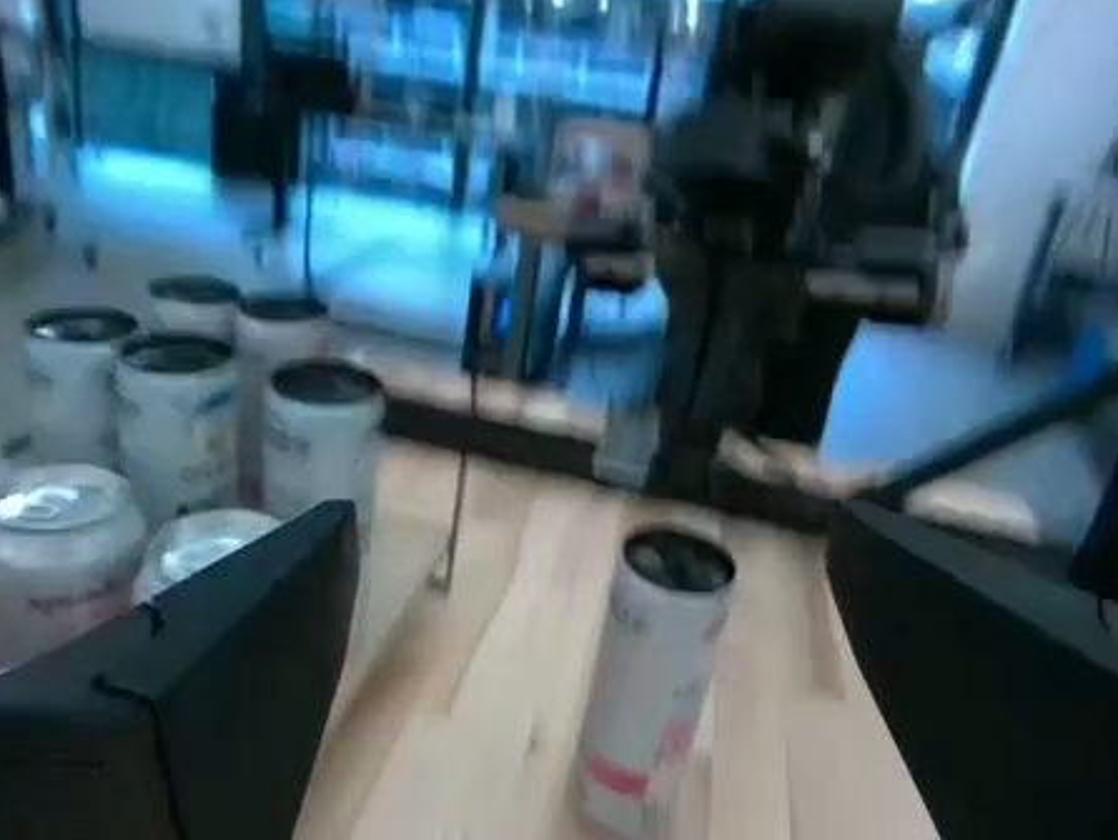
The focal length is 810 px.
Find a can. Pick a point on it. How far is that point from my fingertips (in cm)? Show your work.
Where the fingertips would meet: at (593, 538), depth ≈ 11.0 cm
Can: at (650, 665), depth ≈ 37.3 cm
Forward = object depth - fingertip depth = 37.3 - 11.0 = 26.3 cm
Right of the fingertips ≈ 5.1 cm
Down from the fingertips ≈ 10.5 cm
Distance = √(forward² + right² + down²) = √(26.3² + 5.1² + 10.5²) = 28.8 cm
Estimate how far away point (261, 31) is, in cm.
386.8
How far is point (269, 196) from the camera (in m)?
4.128
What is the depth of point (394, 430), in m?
0.804
